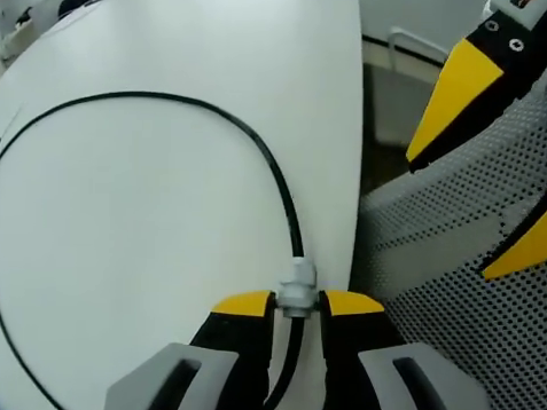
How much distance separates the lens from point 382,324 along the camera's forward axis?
0.072 metres

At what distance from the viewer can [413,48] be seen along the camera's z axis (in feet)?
4.972

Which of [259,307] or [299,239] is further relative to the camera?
[299,239]

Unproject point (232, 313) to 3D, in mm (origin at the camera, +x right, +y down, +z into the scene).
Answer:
(-16, 42, 86)

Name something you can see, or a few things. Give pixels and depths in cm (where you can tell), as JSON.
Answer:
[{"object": "mesh chair seat", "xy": [476, 345]}, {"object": "white gland", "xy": [295, 286], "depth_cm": 11.4}]

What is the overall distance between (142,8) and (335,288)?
0.668m

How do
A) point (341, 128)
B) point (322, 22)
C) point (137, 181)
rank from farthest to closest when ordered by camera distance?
point (322, 22) > point (341, 128) > point (137, 181)

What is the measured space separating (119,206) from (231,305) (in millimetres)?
137

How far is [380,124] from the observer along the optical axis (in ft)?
2.174

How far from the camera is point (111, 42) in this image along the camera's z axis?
29.5 centimetres

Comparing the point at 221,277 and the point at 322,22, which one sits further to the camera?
the point at 322,22

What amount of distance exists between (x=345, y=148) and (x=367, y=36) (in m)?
1.959

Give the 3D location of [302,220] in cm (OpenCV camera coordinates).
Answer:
(2.0, 1.1, 17.1)

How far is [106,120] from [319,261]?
0.255 metres

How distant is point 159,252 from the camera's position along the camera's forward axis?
0.515ft

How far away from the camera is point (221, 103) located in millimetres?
218

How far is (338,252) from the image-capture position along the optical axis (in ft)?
0.530

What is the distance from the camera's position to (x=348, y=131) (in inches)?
8.22
